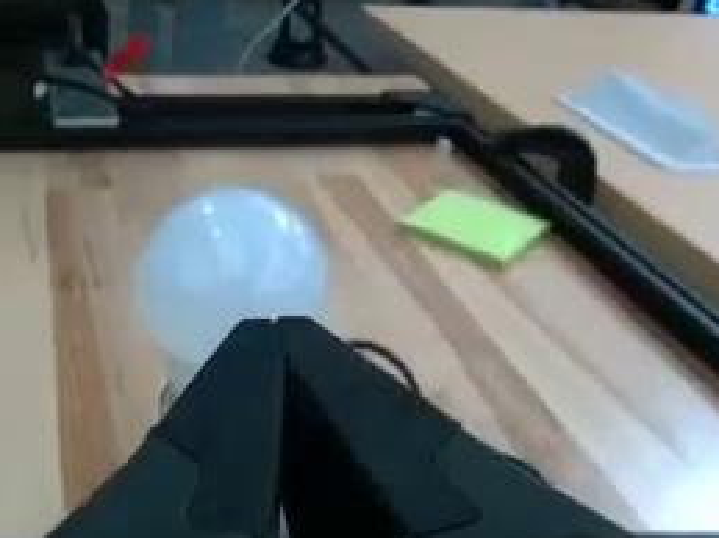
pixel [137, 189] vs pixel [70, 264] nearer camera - pixel [70, 264]
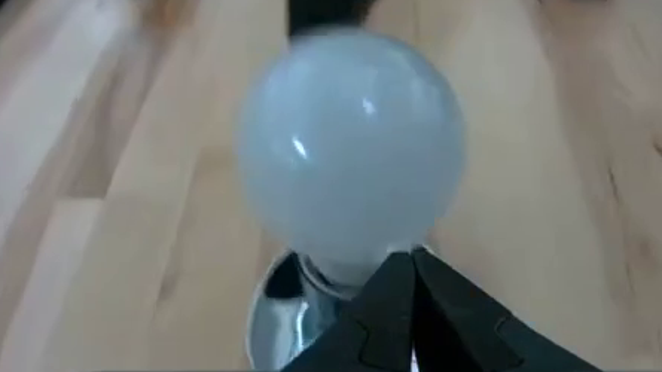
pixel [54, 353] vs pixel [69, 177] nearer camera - pixel [54, 353]
